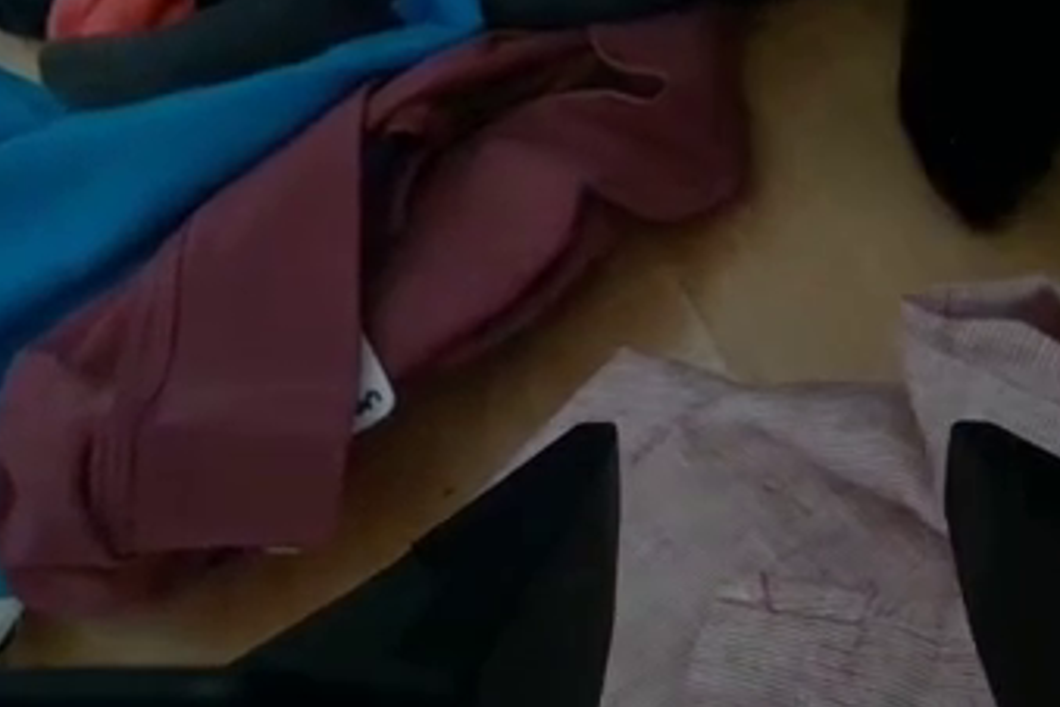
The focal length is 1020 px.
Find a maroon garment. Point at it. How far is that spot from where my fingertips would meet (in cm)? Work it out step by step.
Where the fingertips would meet: pixel (780, 458), depth ≈ 10.9 cm
Maroon garment: pixel (561, 129), depth ≈ 27.1 cm
Forward = object depth - fingertip depth = 27.1 - 10.9 = 16.2 cm
Right of the fingertips ≈ -4.3 cm
Down from the fingertips ≈ -6.0 cm
Distance = sqrt(forward^2 + right^2 + down^2) = sqrt(16.2^2 + (-4.3)^2 + (-6.0)^2) = 17.8 cm
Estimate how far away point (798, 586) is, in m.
0.191
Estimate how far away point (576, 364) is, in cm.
27.9
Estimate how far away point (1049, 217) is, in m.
0.257
